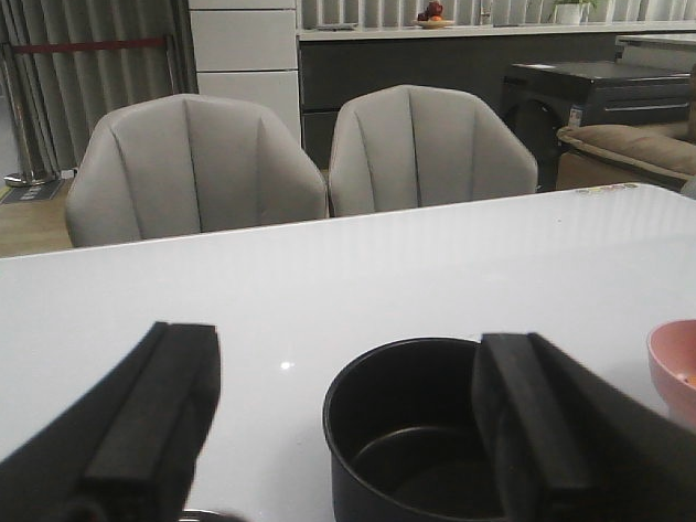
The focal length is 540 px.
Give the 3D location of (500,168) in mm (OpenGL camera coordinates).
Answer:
(341, 208, -1205)

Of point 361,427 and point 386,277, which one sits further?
point 386,277

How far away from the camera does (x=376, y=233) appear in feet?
2.884

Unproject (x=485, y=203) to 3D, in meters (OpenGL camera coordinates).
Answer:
(0.257, 0.107, -1.006)

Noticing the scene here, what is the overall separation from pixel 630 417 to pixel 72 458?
7.5 centimetres

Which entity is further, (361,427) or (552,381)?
(361,427)

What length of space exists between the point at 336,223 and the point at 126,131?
1.474ft

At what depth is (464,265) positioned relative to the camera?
769 mm

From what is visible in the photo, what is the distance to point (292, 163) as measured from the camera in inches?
42.23

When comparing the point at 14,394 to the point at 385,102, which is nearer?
the point at 14,394

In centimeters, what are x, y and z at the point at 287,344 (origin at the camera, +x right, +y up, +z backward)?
(-6.6, -9.1, -59.5)

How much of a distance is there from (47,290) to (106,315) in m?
0.117

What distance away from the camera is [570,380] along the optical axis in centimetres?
8.7

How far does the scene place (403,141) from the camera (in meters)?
1.219

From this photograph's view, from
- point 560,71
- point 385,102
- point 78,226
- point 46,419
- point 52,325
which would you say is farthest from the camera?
point 560,71

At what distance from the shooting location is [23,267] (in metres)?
0.774

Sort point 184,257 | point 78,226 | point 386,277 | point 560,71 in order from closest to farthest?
1. point 386,277
2. point 184,257
3. point 78,226
4. point 560,71

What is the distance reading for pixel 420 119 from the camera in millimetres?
1235

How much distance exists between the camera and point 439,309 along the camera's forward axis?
26.00 inches

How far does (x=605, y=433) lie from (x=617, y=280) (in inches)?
28.30

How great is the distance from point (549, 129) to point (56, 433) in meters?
2.222

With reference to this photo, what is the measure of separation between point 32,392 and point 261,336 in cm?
22.5

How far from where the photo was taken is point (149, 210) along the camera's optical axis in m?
1.044
